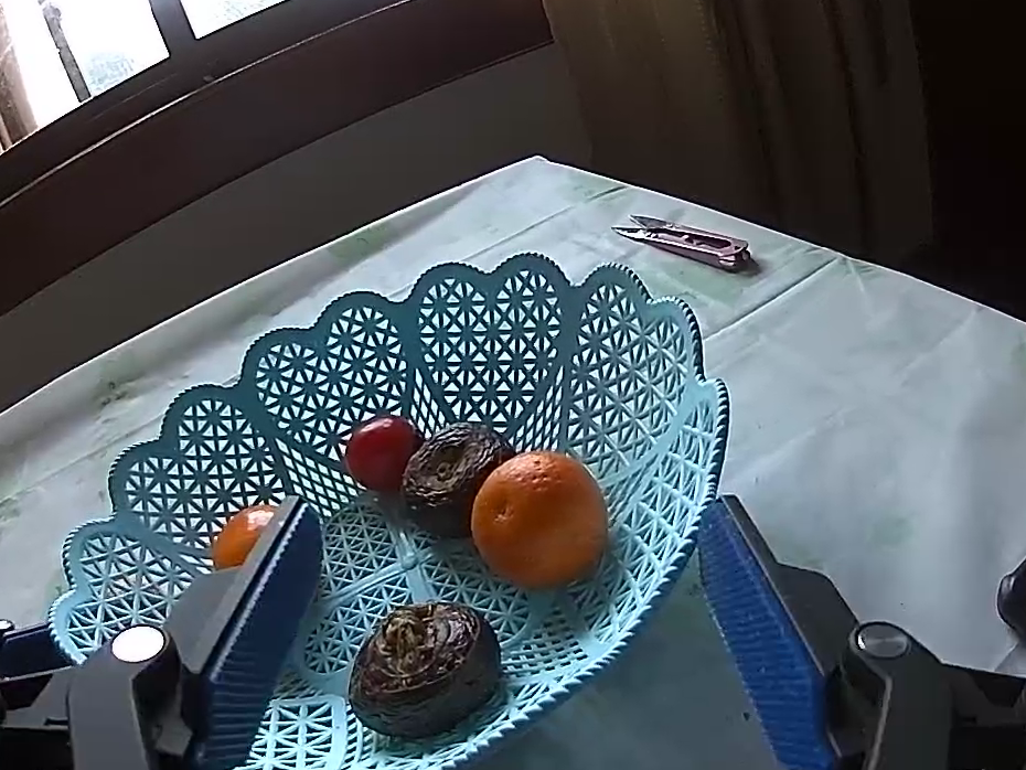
> Moving the blue lattice basket @ column 595, row 372 toward the orange @ column 540, row 521: up or down, as seen in the picture?
down
> Moving the orange @ column 540, row 521 toward the red fruit @ column 386, row 441: is that a move to the left or to the right in this view?
left
> Imagine someone sliding the red fruit @ column 386, row 441 over to the blue lattice basket @ column 595, row 372. Right or left, in the image?
right
> In this gripper camera view, is the orange @ column 540, row 521 narrow enough to fit between fingers that open to 2 centimetres? Reply YES or NO.
NO
